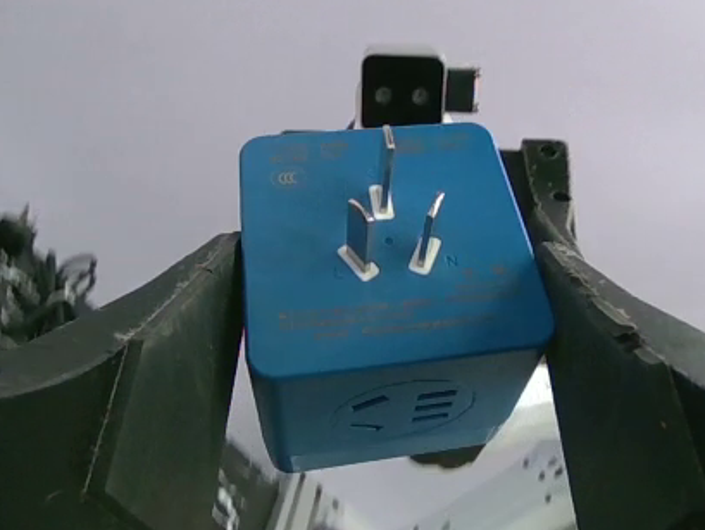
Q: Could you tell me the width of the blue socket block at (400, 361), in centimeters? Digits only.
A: 5.8
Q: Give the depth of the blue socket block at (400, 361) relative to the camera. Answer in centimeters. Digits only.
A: 12.2
